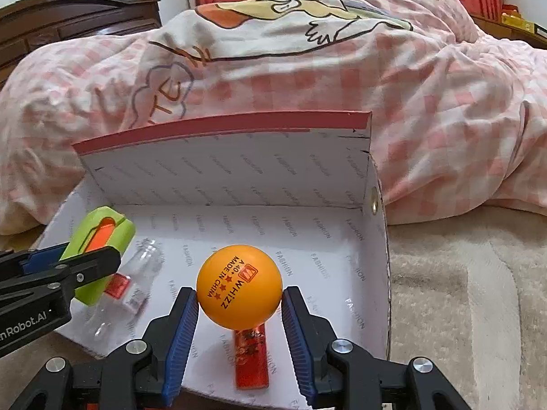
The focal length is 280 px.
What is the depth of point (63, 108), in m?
0.257
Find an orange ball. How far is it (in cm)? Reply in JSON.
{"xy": [239, 285], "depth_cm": 10.8}
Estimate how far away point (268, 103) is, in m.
0.215
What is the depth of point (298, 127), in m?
0.176
